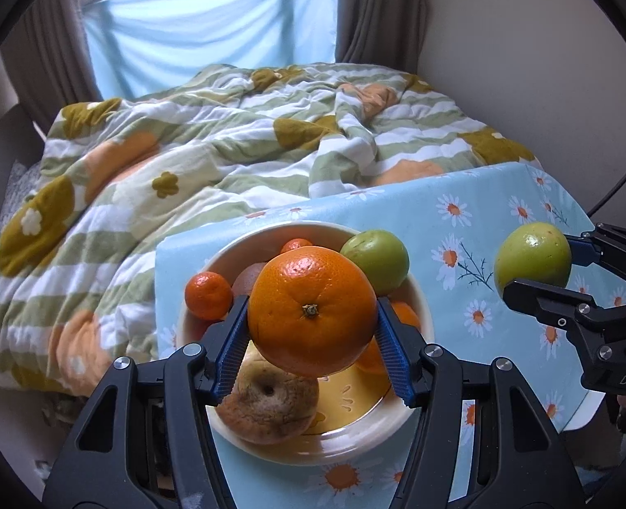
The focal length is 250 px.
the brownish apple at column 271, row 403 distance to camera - 5.0 inches
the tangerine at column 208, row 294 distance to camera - 6.7 inches
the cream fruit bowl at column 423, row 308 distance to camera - 7.4 inches
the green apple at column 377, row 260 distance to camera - 6.7 inches
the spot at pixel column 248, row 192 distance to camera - 19.5 inches
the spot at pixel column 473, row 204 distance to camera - 11.6 inches
